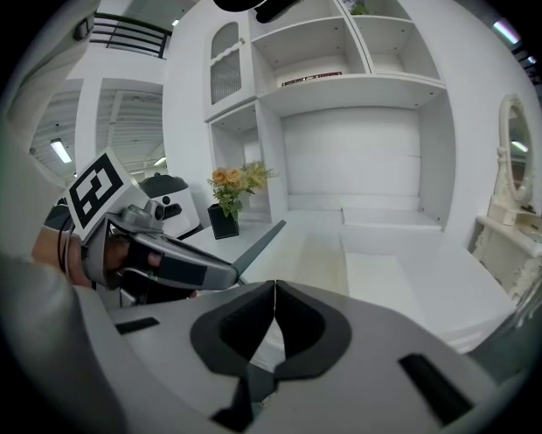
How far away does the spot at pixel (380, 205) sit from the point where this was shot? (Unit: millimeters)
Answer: 528 millimeters
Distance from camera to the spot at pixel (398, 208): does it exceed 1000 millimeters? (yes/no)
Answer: no
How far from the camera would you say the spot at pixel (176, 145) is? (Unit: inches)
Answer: 42 inches
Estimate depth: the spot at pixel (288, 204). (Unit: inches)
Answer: 29 inches
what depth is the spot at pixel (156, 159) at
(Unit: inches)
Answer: 164 inches
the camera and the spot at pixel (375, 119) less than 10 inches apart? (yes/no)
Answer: no
